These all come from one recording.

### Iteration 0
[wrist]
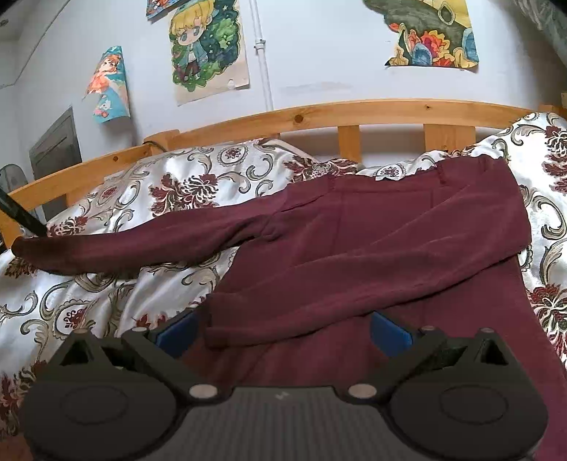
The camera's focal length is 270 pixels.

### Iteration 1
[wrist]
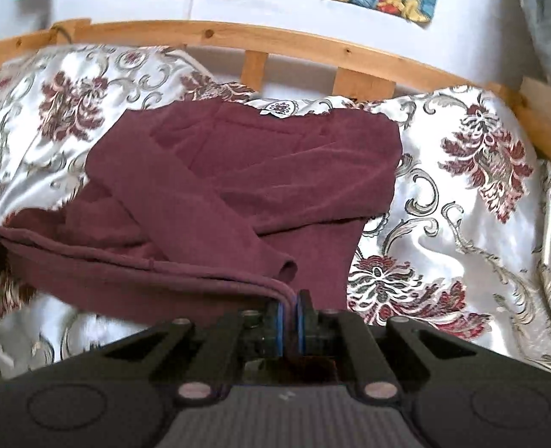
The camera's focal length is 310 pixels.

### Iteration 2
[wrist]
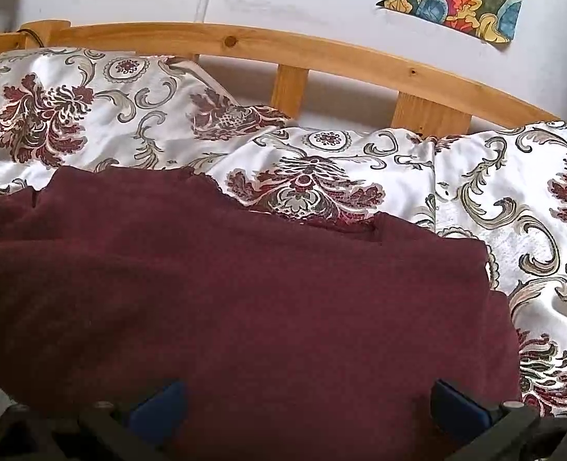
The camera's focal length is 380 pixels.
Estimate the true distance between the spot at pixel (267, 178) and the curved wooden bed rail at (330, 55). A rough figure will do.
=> 28 centimetres
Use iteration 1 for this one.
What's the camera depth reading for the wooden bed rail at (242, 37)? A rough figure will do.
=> 56 centimetres
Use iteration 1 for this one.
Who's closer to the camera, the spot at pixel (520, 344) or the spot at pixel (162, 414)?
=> the spot at pixel (162, 414)
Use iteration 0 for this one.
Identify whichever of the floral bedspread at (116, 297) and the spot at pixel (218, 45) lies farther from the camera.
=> the spot at pixel (218, 45)
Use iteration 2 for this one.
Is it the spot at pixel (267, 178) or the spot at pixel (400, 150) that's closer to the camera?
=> the spot at pixel (267, 178)
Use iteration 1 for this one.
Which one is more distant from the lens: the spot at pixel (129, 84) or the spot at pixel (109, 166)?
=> the spot at pixel (129, 84)
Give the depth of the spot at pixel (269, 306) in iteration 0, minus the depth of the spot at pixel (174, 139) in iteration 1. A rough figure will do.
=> -18 centimetres
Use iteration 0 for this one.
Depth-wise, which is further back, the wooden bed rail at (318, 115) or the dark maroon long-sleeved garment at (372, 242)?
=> the wooden bed rail
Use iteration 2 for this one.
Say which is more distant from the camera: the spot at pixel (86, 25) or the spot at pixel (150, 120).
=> the spot at pixel (86, 25)
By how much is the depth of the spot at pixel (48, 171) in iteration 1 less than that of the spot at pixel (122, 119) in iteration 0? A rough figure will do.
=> 47 centimetres
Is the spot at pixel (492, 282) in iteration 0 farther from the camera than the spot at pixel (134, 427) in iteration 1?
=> yes
